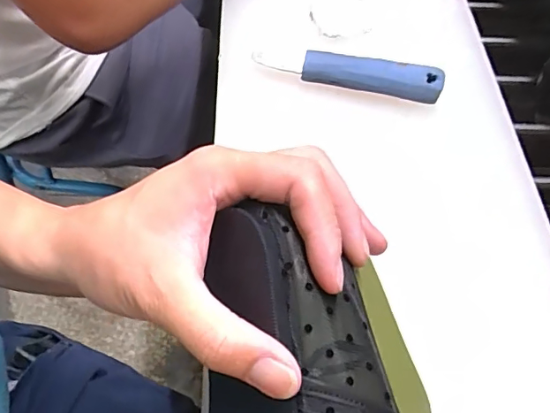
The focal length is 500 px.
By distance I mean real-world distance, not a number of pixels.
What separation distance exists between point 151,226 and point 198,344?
58 millimetres

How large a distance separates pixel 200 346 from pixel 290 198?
7.5 centimetres

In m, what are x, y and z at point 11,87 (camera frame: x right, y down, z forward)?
(-0.290, -0.130, 0.543)

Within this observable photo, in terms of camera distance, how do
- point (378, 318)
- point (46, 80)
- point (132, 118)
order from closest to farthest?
point (378, 318), point (46, 80), point (132, 118)

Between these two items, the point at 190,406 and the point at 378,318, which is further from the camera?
the point at 190,406

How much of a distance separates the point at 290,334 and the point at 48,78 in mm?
475

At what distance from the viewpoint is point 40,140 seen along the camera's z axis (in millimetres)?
614

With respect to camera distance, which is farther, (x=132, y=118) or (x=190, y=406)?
(x=132, y=118)

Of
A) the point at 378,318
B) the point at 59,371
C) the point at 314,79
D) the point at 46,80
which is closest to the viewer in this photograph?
the point at 378,318

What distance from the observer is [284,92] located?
1.483 ft

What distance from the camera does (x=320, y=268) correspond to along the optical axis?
221mm

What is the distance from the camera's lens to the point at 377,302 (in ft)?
0.906

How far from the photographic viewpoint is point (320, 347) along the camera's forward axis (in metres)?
0.218

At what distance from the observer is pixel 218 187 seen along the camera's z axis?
0.755 feet

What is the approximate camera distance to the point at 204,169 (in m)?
0.233

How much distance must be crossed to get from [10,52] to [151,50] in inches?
6.27

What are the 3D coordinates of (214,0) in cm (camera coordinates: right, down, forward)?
(-7.9, -26.8, 65.1)

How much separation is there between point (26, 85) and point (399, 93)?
15.87 inches

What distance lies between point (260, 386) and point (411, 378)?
0.111m

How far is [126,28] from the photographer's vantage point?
0.416 m

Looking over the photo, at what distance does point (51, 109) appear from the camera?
1.906 feet

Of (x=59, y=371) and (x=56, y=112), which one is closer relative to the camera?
(x=59, y=371)

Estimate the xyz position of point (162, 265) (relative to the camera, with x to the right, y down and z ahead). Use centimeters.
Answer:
(-4.8, 2.5, 21.5)
